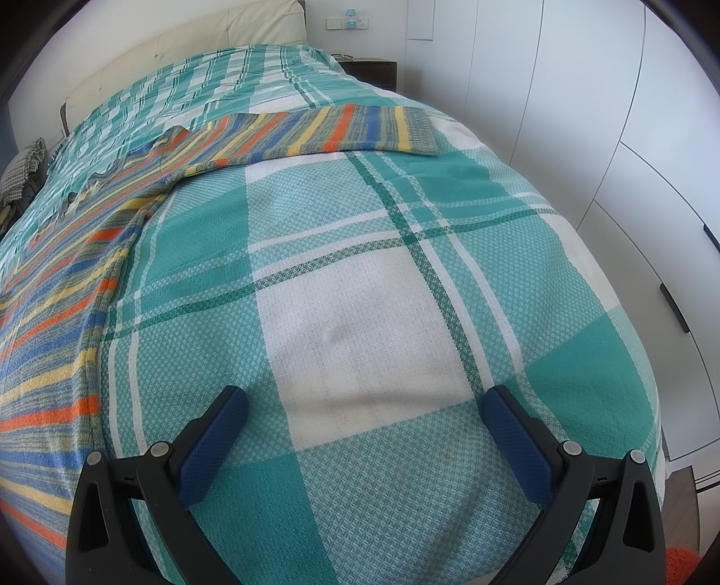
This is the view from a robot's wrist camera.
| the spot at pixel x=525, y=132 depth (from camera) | 0.69 metres. |
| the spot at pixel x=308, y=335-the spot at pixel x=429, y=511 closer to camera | The spot at pixel x=429, y=511. |
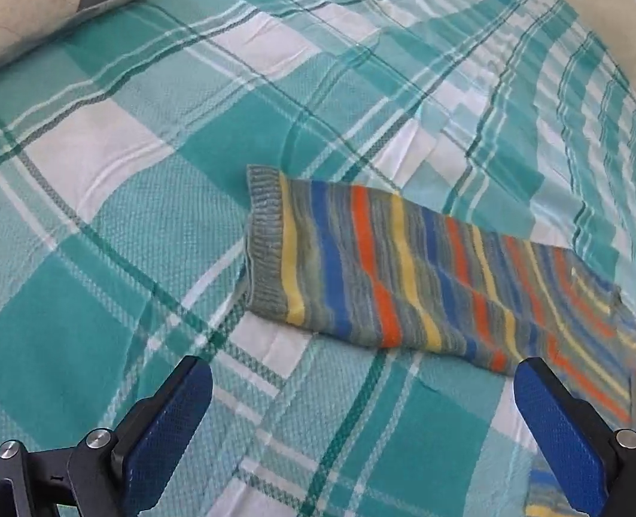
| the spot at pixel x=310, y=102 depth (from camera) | 0.27 metres. |
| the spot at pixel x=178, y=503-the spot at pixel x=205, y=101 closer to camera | The spot at pixel x=178, y=503. |
